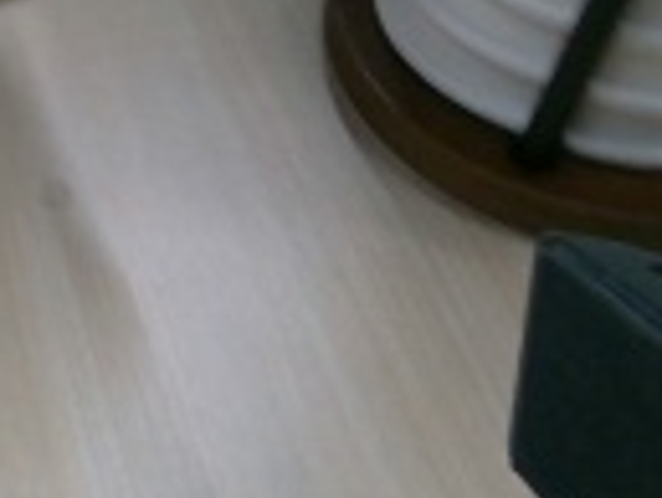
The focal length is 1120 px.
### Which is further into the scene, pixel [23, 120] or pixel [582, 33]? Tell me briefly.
I think pixel [23, 120].

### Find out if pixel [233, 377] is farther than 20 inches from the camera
No

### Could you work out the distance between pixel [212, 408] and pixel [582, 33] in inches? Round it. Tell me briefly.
roughly 3 inches

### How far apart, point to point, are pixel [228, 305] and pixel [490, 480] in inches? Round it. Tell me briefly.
Just about 2 inches.

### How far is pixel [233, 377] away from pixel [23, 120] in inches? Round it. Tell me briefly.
About 3 inches apart.

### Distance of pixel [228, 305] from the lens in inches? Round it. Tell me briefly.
About 8 inches from the camera.

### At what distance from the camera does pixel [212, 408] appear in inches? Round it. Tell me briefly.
Estimated at 7 inches.

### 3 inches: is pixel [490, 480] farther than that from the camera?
Yes

